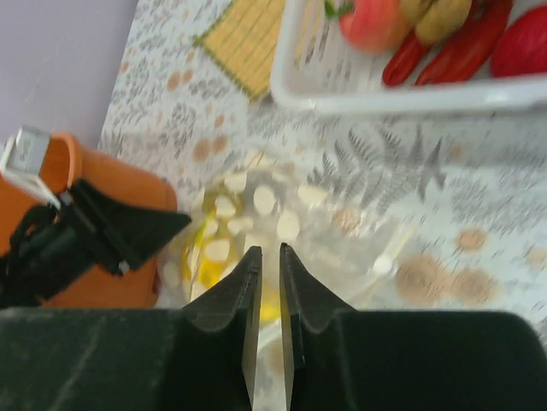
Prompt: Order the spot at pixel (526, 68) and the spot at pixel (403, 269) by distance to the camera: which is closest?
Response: the spot at pixel (526, 68)

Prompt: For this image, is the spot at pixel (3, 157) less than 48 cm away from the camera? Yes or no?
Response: yes

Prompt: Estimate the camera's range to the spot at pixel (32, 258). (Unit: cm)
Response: 28.9 cm

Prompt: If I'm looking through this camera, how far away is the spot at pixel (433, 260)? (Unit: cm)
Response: 29.7 cm

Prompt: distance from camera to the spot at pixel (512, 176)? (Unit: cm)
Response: 27.3 cm

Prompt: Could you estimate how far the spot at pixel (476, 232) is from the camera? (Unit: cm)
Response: 28.1 cm

